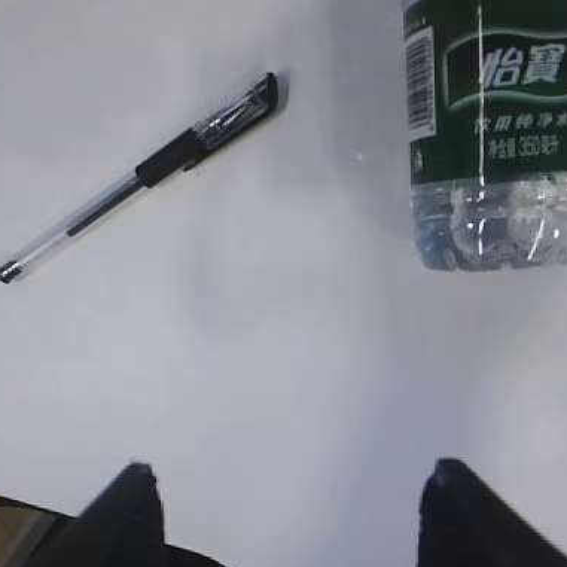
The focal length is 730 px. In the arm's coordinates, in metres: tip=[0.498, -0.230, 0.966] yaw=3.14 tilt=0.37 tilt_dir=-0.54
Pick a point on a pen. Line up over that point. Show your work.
Pen: at (238, 118)
Where the gripper would land: (419, 296)
Offset right in the image ≈ -0.072 m
Offset up in the image ≈ 0.066 m
Image right, in the arm's axes = (cos(yaw), sin(yaw)) = (cos(3.14), sin(3.14)) = (-1.000, 0.002)
Image up, in the arm's axes = (-sin(yaw), cos(yaw)) = (-0.002, -1.000)
Move = offset right · image right + offset up · image up = -0.072 · (-1.000, 0.002) + 0.066 · (-0.002, -1.000) = (0.072, -0.066) m
Target = tip + move = (0.498, -0.230) + (0.072, -0.066) = (0.570, -0.296) m
Distance to move = √(0.072² + (-0.066)²) = 0.098 m
Lined up before moving (within 0.02 m)? 0.098 ≥ 0.02, so no
